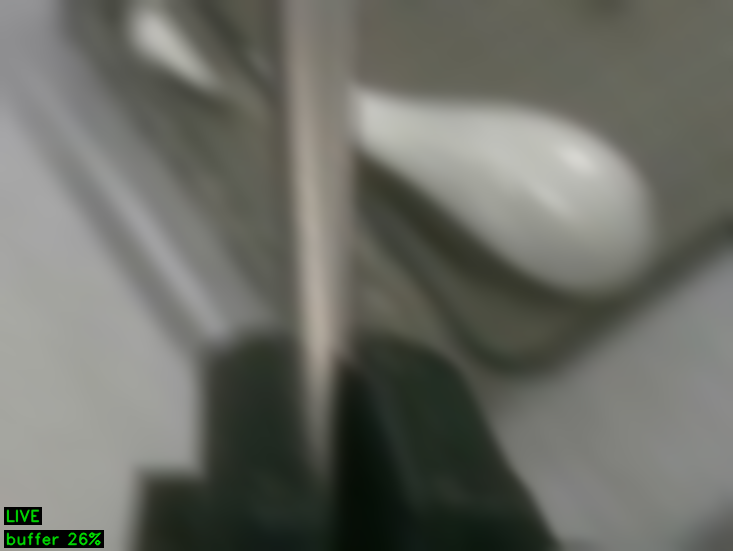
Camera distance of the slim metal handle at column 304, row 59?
3.7 inches
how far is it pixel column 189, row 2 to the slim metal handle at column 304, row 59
3.9 inches
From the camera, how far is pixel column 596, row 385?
10.0 inches
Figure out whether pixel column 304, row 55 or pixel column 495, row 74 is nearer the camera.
Pixel column 304, row 55
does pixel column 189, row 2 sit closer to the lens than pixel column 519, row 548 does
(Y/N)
N
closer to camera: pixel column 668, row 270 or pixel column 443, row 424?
Pixel column 443, row 424
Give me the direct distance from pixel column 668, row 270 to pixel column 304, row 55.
7.5 inches
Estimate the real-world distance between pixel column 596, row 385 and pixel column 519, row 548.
7.3 inches
